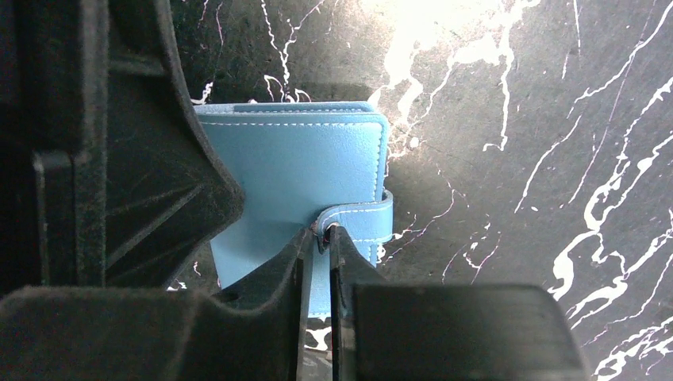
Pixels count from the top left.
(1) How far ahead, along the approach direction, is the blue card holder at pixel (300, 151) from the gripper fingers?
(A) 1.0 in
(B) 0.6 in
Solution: B
